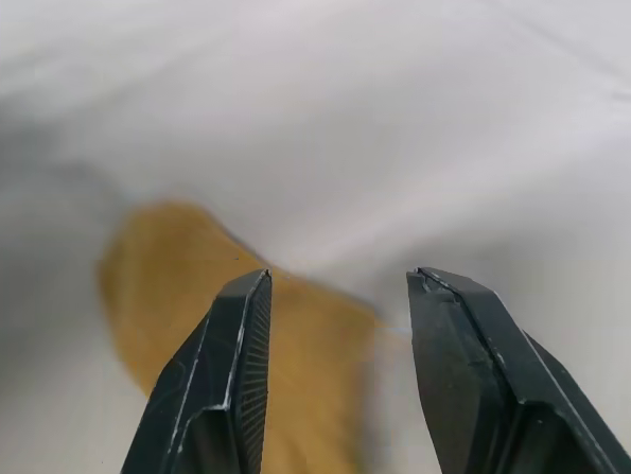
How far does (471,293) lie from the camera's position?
0.075 m

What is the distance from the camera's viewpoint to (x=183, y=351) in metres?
0.066

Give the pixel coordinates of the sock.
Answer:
[170,269]

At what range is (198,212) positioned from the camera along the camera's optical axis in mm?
222

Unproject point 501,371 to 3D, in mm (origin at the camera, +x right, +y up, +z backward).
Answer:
(27, -20, -61)

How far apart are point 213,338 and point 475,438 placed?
4.3 centimetres

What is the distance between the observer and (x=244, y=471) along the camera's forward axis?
0.064 meters

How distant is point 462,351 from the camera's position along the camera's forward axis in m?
0.067

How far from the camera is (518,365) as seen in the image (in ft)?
0.203

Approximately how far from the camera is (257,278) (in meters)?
0.089

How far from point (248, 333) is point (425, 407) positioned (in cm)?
4.0

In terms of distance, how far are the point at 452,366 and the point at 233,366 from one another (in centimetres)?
3.6

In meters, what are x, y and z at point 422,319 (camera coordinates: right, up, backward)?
(0.023, -0.018, -0.089)

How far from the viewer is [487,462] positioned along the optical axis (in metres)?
0.062
